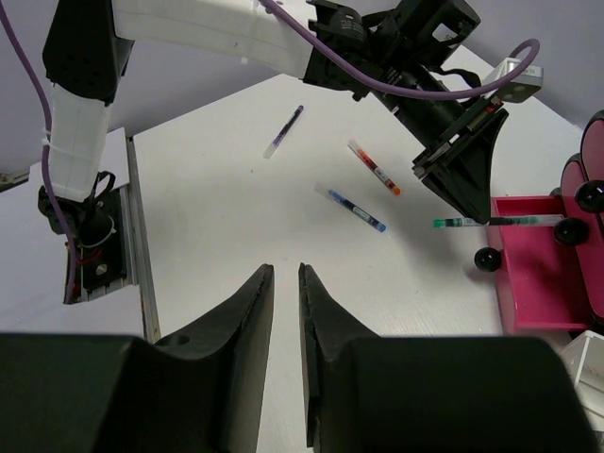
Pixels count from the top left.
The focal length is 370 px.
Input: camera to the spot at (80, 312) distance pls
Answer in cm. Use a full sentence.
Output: The depth of the spot at (80, 312) is 56 cm.
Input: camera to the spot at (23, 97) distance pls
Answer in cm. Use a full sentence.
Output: The depth of the spot at (23, 97) is 71 cm.
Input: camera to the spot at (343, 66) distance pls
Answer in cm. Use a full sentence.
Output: The depth of the spot at (343, 66) is 36 cm.
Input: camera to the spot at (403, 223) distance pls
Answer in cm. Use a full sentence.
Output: The depth of the spot at (403, 223) is 54 cm.
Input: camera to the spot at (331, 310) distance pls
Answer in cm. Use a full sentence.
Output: The depth of the spot at (331, 310) is 10 cm.
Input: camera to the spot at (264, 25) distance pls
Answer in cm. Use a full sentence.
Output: The depth of the spot at (264, 25) is 34 cm.
